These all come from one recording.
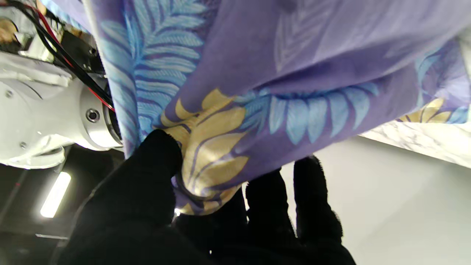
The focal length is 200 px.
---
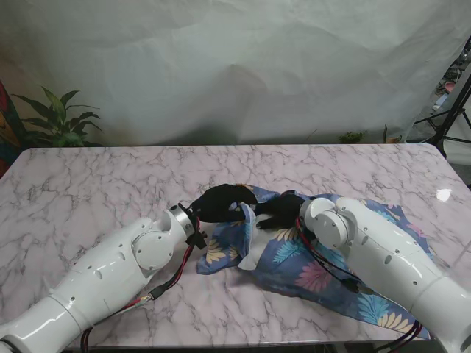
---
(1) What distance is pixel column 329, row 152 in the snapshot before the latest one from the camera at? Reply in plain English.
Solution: Pixel column 329, row 152 in the snapshot before the latest one has a depth from the camera of 54.6 cm.
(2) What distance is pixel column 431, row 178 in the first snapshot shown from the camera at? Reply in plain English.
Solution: Pixel column 431, row 178 in the first snapshot shown is at a depth of 37.6 cm.
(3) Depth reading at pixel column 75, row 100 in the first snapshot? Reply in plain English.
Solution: In camera coordinates, pixel column 75, row 100 in the first snapshot has a depth of 18.0 cm.
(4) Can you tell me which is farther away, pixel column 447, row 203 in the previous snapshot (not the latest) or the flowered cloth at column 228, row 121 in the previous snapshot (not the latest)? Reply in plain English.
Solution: Of pixel column 447, row 203 in the previous snapshot (not the latest) and the flowered cloth at column 228, row 121 in the previous snapshot (not the latest), the one farther from the camera is pixel column 447, row 203 in the previous snapshot (not the latest).
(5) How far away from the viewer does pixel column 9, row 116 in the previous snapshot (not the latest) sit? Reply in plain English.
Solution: Relative to the camera, pixel column 9, row 116 in the previous snapshot (not the latest) sits at a depth of 17.3 cm.
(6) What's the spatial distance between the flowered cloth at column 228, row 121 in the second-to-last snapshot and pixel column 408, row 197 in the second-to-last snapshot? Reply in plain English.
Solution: The vector from the flowered cloth at column 228, row 121 in the second-to-last snapshot to pixel column 408, row 197 in the second-to-last snapshot has a length of 47.0 cm.
